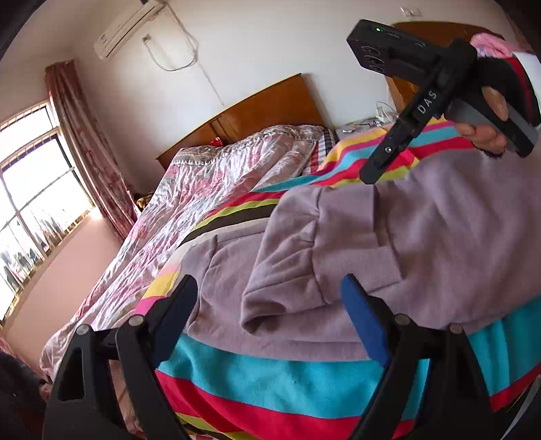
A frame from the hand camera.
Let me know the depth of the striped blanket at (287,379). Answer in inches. 5.3 in
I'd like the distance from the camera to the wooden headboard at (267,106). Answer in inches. 56.3 in
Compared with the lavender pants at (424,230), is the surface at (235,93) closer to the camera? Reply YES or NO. NO
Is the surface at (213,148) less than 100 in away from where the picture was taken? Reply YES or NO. YES
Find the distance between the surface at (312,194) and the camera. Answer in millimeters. 236 mm
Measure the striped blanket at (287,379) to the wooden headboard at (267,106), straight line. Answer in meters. 1.626 m
